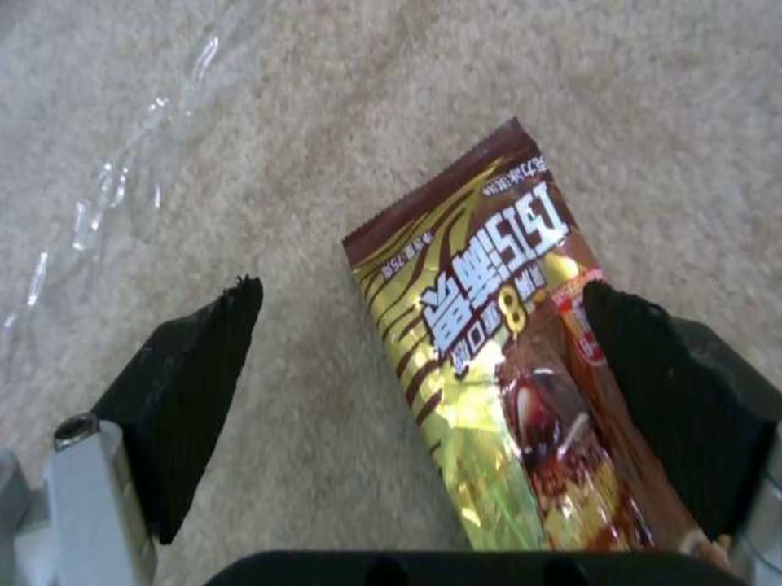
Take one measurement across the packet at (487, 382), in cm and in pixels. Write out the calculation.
Real size: about 5.4 cm
Edges: (413, 414), (594, 338)
Apparent size = sqrt((594 - 413)^2 + (414 - 338)^2) = 196 px
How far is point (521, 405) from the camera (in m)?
0.11
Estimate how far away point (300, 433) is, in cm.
14.1
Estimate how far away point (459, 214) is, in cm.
13.5
